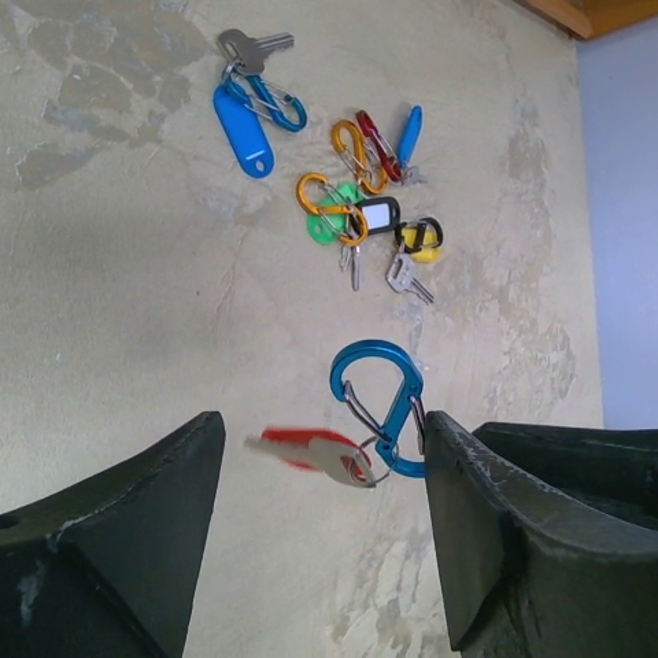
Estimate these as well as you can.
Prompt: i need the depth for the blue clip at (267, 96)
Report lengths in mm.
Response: Approximately 276 millimeters

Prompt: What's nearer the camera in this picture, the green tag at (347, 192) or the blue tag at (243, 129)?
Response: The blue tag

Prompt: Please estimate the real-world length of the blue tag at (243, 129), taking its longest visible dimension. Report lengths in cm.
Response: Approximately 4.6 centimeters

